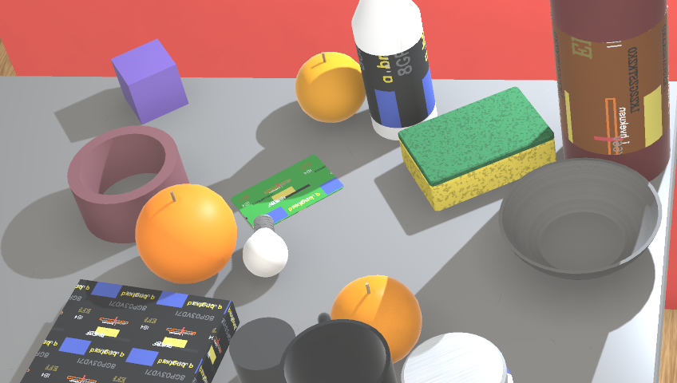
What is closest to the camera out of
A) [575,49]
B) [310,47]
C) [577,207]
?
[575,49]

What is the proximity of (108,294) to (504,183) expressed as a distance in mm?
338

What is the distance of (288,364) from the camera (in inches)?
38.48

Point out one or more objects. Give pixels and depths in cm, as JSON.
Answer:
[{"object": "bulb", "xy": [264, 249], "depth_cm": 115.0}, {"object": "cylinder", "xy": [260, 349], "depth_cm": 106.4}]

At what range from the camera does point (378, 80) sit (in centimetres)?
122.2

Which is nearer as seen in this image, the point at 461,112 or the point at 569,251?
the point at 569,251

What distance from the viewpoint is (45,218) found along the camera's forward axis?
1273mm

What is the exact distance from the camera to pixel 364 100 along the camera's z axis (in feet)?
4.305

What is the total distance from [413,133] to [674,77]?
0.578 m

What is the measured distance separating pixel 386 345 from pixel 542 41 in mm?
801

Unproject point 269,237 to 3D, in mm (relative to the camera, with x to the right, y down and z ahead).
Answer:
(-55, 37, 1157)

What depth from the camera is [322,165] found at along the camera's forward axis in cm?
125.8

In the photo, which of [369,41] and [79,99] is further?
[79,99]

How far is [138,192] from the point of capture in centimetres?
120.4

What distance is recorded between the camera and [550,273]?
1084 mm

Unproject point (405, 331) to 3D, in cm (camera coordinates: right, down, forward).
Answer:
(4.9, 10.2, 105.2)

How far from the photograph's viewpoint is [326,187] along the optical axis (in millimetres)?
1237

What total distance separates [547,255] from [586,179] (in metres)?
0.075
